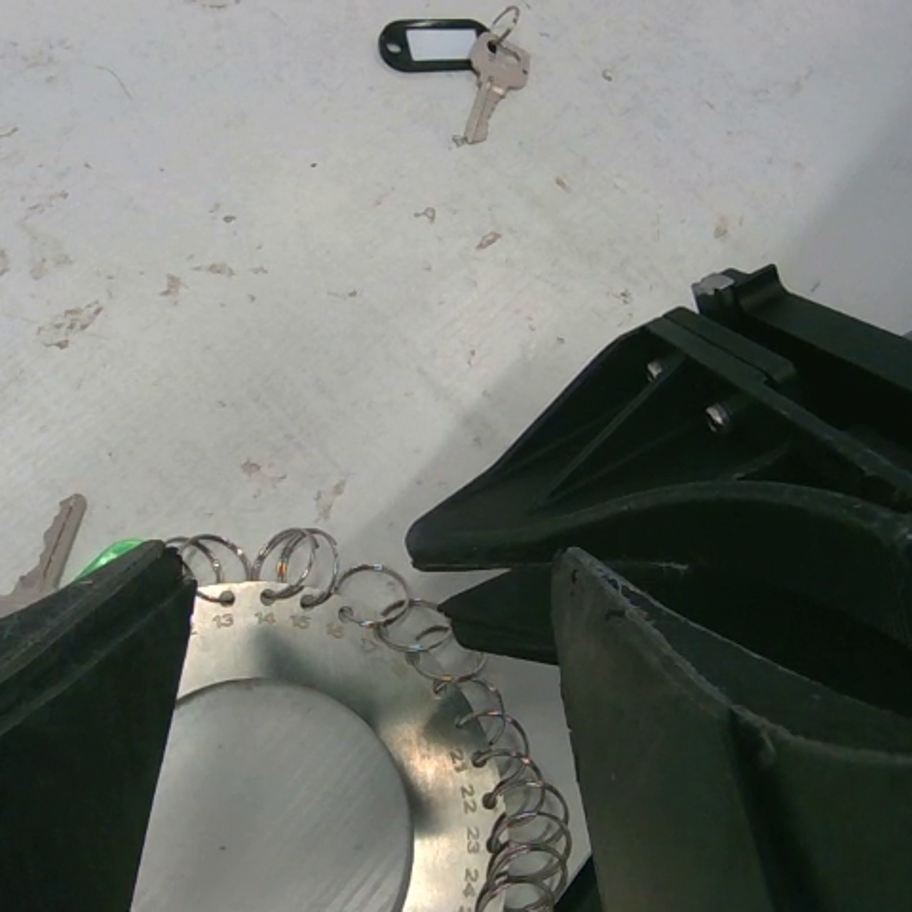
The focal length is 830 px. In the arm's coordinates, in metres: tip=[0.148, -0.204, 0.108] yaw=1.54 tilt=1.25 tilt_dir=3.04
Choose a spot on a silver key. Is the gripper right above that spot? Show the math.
Silver key: at (500, 61)
Where the gripper would land: (312, 642)
Error right in the image ~ 0.065 m
Error up in the image ~ 0.230 m
Image right, in the arm's axes = (cos(yaw), sin(yaw)) = (cos(1.54), sin(1.54)) = (0.031, 1.000)
Image up, in the arm's axes = (-sin(yaw), cos(yaw)) = (-1.000, 0.031)
Move = error right * image right + error up * image up = 0.065 * (0.031, 1.000) + 0.230 * (-1.000, 0.031) = (-0.228, 0.072) m
Target = tip + move = (0.148, -0.204) + (-0.228, 0.072) = (-0.080, -0.132) m
Length of the move = sqrt((-0.228)**2 + 0.072**2) = 0.239 m
Lined up (within 0.02 m)? 0.239 >= 0.02, so no
